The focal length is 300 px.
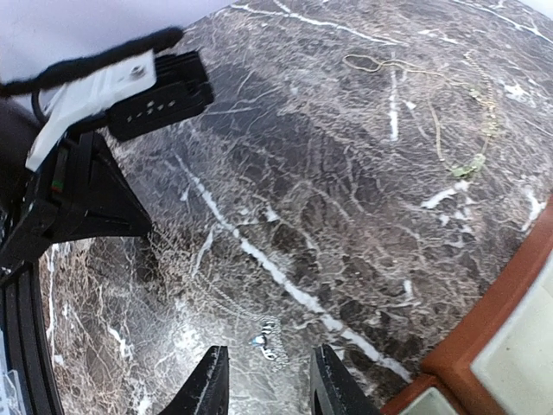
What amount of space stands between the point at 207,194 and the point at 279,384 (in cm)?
13.6

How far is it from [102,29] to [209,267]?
1.373ft

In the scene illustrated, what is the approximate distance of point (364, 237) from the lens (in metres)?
0.167

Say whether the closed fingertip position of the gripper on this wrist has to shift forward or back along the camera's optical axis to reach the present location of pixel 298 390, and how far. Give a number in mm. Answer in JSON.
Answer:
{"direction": "forward", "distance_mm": 42}

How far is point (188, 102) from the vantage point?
123 mm

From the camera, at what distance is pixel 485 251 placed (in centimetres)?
14.1

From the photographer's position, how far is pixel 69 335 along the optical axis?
0.601 feet

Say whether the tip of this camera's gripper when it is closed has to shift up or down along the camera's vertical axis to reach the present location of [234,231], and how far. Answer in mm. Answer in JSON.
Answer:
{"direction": "up", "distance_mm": 37}

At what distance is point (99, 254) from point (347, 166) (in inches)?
7.96

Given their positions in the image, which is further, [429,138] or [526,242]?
[429,138]

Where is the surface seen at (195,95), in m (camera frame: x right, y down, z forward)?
(-0.032, -0.050, 0.122)

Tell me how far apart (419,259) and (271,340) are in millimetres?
94

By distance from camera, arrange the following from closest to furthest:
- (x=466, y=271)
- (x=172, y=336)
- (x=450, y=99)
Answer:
(x=466, y=271) → (x=172, y=336) → (x=450, y=99)

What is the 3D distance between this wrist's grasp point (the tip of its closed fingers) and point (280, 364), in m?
0.060

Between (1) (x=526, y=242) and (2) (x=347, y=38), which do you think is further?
(2) (x=347, y=38)

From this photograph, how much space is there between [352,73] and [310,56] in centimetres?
5.1

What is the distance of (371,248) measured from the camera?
0.533ft

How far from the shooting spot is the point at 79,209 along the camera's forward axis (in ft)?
0.389

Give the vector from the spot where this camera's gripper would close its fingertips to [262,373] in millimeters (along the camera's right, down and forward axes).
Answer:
(-4, 37, 51)

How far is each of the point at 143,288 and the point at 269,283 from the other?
90 mm

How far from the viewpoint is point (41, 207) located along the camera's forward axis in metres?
0.100

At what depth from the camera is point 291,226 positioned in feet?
0.598

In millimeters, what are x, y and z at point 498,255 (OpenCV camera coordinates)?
(136, 28, 137)

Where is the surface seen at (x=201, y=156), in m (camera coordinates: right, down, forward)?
(-0.054, -0.041, 0.232)

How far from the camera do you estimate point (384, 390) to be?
124mm

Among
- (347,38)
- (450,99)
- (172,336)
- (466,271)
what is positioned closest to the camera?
(466,271)

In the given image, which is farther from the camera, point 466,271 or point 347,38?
point 347,38
